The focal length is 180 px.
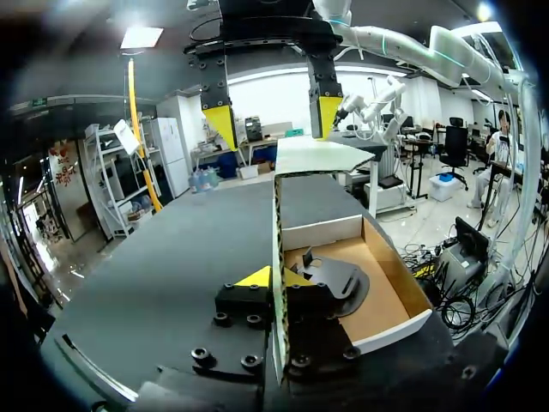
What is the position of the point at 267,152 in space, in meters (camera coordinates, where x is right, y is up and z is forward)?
(-0.215, 1.211, 4.351)

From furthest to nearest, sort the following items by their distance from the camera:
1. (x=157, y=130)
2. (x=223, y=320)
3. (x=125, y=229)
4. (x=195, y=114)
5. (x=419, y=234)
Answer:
(x=195, y=114)
(x=157, y=130)
(x=125, y=229)
(x=419, y=234)
(x=223, y=320)

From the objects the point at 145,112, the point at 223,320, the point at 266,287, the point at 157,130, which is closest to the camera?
the point at 223,320

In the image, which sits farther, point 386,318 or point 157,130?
point 157,130

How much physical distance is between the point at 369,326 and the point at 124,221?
324.0 centimetres

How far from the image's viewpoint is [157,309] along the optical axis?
187mm

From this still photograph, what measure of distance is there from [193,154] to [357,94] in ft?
14.133

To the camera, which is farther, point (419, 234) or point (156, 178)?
point (156, 178)

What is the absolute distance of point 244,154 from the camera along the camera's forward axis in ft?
14.404

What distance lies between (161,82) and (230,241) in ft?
16.746

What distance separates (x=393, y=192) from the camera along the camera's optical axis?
1513 mm

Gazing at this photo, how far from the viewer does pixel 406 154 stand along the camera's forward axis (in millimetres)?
3586

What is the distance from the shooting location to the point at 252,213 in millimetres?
447

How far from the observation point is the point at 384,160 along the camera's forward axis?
1.634m

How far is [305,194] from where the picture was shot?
19.88 inches

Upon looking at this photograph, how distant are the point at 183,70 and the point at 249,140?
2738 millimetres

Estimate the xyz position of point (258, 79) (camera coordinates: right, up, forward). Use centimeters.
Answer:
(-46.2, 326.4, 404.2)

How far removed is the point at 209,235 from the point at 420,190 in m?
2.737

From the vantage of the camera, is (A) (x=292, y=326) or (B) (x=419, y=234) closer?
(A) (x=292, y=326)

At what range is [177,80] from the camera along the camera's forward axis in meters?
3.538

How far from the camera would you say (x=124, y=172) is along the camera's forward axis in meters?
2.267

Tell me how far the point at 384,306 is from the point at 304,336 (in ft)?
0.492

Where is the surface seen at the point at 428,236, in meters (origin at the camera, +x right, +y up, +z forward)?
(1.363, -0.313, 1.172)
